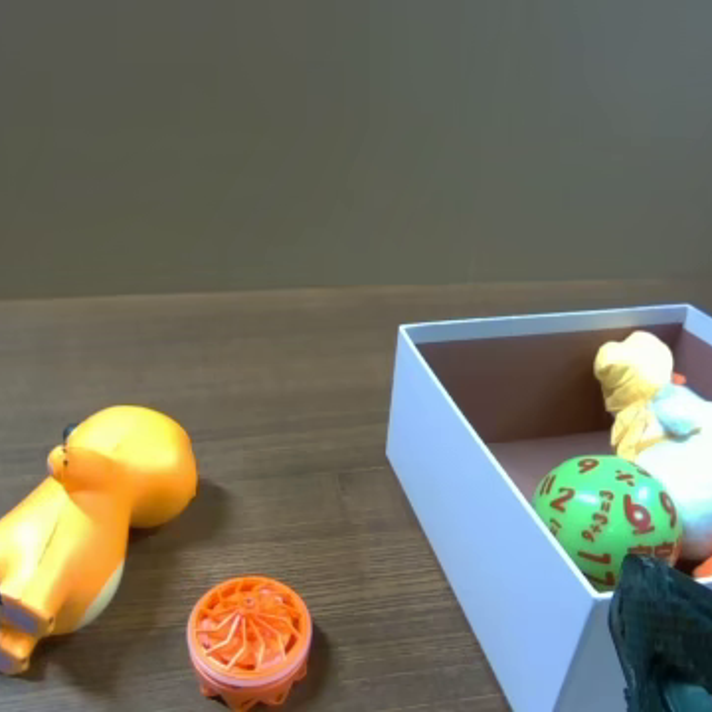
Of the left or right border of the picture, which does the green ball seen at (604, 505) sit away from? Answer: left
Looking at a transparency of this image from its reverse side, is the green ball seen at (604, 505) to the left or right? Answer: left
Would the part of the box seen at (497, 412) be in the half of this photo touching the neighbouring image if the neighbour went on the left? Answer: no
